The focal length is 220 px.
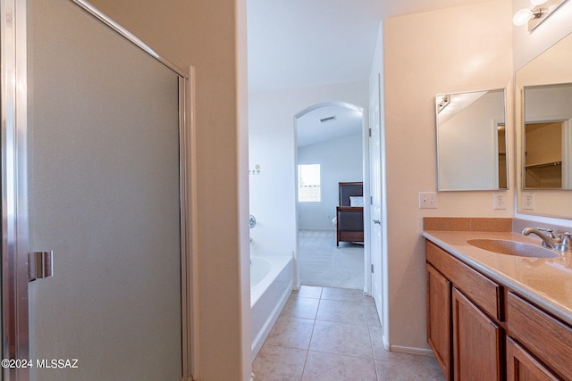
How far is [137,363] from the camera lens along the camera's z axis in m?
1.01

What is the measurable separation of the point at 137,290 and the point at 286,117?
92.5 inches

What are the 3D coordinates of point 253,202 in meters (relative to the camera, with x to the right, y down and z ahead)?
(-0.42, 0.15, 2.89)

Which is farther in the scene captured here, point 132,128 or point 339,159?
point 339,159

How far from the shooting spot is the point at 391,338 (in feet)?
5.38

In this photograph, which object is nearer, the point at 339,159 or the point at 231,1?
the point at 231,1

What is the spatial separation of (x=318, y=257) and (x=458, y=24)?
11.6 ft

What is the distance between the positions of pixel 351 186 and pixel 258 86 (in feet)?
15.4

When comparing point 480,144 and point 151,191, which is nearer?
point 151,191

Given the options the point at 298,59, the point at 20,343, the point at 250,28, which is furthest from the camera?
the point at 298,59

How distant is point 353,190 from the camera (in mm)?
6637

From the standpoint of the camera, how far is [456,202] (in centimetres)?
158

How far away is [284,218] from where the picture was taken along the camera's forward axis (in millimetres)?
2797

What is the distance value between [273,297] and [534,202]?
2.00m

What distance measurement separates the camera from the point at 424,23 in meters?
1.60

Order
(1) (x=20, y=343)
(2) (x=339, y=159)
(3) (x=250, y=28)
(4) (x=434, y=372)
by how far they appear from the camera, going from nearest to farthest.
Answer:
(1) (x=20, y=343)
(4) (x=434, y=372)
(3) (x=250, y=28)
(2) (x=339, y=159)

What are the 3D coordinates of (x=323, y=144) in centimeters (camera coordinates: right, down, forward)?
(124, -149, 728)

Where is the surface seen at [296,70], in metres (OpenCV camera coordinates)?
(0.11, -1.28, 2.37)

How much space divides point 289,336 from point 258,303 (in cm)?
40

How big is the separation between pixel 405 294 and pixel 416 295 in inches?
3.0

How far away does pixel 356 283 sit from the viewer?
114 inches

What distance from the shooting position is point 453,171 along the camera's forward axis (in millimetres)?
1568

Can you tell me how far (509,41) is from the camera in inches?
58.4
